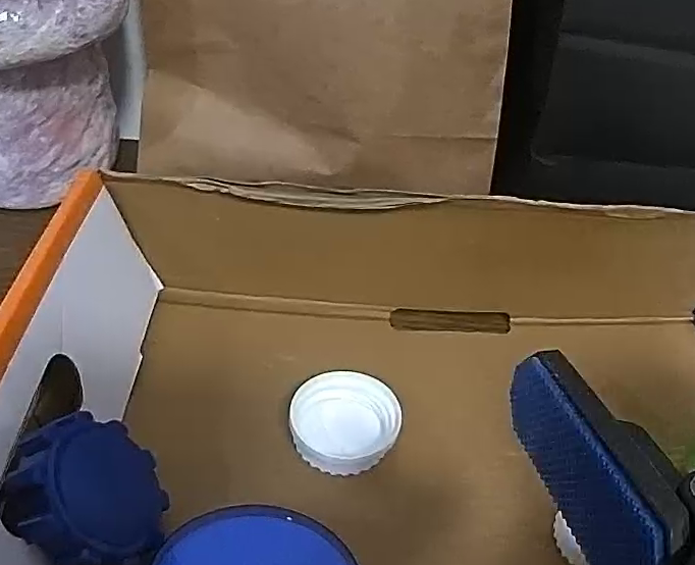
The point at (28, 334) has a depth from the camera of 176 mm.
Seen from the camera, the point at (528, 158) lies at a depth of 305 mm.
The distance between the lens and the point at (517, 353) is 281 mm.
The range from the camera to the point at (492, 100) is 318 mm.
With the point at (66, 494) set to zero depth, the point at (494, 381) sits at 109 mm.
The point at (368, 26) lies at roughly 293 mm from the camera.
